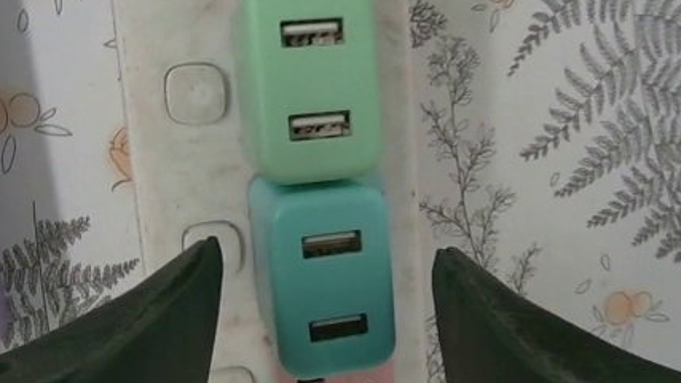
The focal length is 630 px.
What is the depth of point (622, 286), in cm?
23.4
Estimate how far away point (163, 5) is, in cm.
15.5
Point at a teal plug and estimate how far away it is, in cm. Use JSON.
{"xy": [321, 236], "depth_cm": 12.7}
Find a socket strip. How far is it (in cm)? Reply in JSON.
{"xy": [176, 0], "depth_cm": 15.5}
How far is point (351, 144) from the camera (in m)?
0.124
